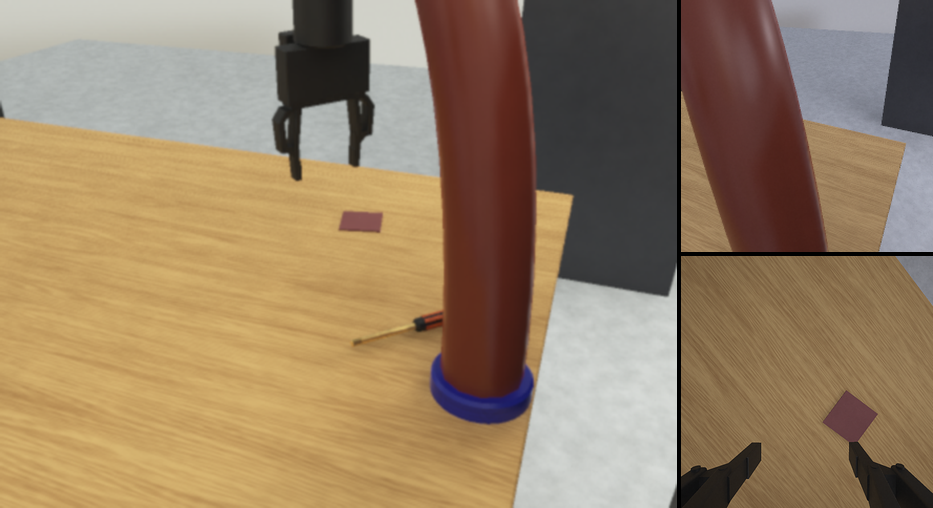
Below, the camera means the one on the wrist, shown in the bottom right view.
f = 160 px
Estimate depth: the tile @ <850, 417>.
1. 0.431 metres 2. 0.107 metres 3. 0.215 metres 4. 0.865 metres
3
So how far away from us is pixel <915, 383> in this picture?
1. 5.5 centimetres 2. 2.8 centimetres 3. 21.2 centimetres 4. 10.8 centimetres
3
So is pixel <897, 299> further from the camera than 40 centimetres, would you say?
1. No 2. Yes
1
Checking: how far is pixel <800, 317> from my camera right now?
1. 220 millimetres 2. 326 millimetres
1
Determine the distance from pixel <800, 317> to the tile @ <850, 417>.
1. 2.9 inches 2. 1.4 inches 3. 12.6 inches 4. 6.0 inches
4
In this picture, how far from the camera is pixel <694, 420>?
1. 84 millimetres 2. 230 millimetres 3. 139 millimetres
2
